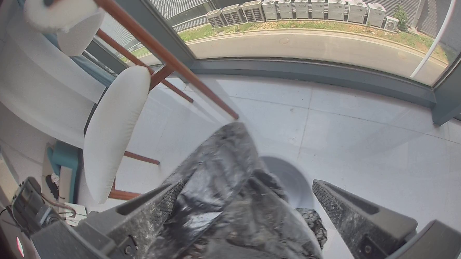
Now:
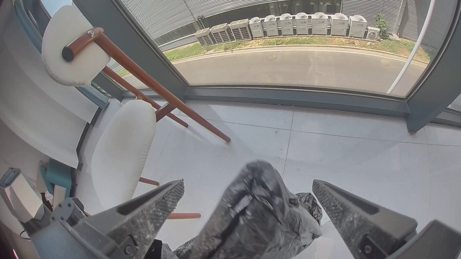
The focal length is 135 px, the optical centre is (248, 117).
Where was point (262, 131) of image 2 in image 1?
[275, 109]
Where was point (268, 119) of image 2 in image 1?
[283, 95]
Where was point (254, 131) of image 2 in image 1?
[266, 108]
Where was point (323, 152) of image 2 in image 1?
[344, 136]
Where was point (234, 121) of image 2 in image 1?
[244, 96]
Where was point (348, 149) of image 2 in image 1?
[371, 135]
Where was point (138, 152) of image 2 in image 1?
[124, 122]
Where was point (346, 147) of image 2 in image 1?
[370, 132]
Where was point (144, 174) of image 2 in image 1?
[145, 153]
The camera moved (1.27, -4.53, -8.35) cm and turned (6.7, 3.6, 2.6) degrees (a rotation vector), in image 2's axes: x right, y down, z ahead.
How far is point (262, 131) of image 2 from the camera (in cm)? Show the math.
Match in image 1: (275, 109)
Lens distortion: small
Without the rotation = (275, 109) rotated by (-6.7, -3.6, -2.6) degrees = (266, 124)
Disparity in y = 124 - 131 = -7 px, too small to triangulate
Depth by eye ≈ 68.8 cm
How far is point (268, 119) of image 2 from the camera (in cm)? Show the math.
Match in image 1: (283, 95)
Lens distortion: small
Without the rotation = (283, 95) rotated by (-6.7, -3.6, -2.6) degrees = (273, 110)
Disparity in y = 110 - 119 = -9 px, too small to triangulate
Depth by eye ≈ 71.4 cm
